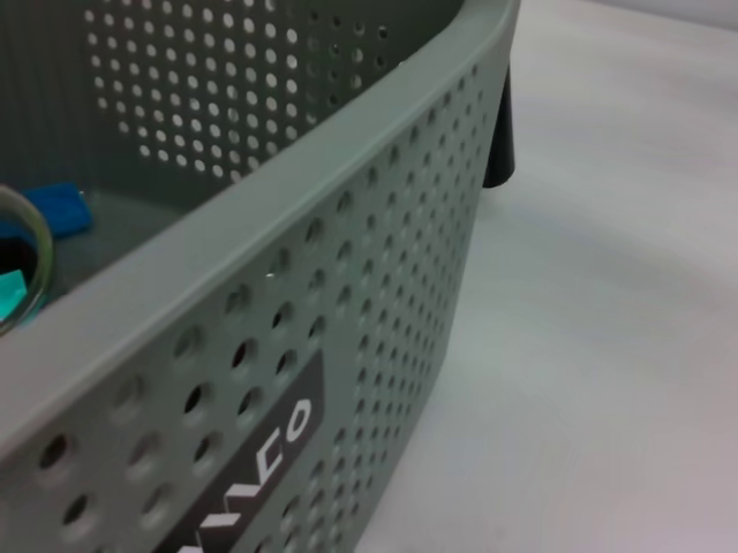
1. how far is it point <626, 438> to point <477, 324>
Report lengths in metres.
Around 0.077 m.
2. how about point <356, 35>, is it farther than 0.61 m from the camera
no
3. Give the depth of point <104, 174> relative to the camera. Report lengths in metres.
About 0.358 m.
